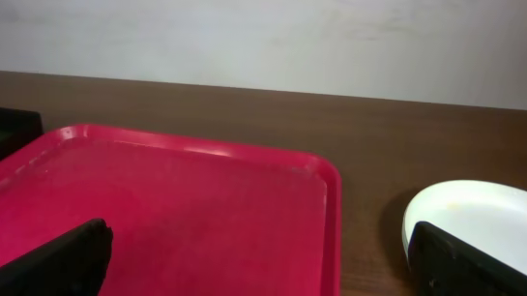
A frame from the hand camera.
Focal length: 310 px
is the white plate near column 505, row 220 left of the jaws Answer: No.
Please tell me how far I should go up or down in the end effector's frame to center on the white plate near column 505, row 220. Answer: 15.5 cm down.
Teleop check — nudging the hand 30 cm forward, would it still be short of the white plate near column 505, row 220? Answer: No.
